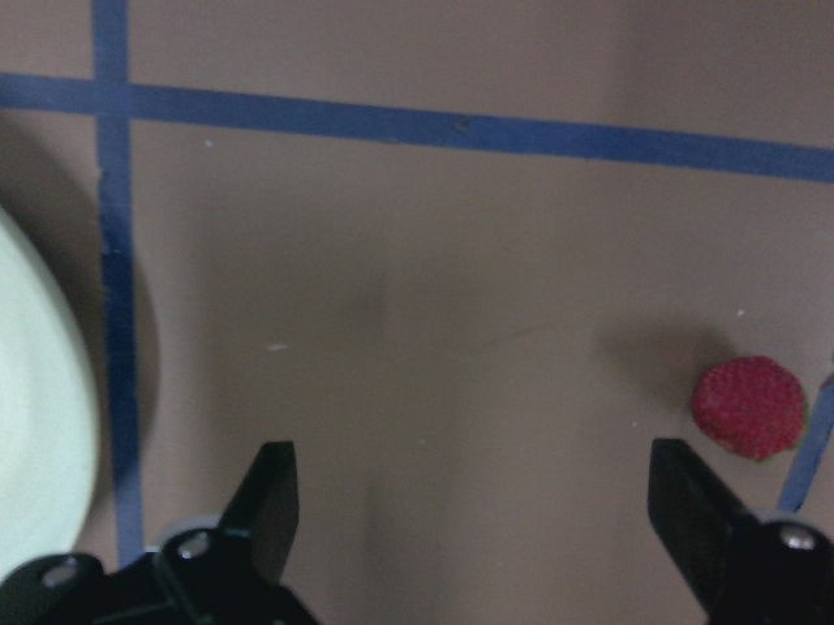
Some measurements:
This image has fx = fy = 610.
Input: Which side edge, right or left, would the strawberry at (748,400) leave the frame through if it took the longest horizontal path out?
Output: left
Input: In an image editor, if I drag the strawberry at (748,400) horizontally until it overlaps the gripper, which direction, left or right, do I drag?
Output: left
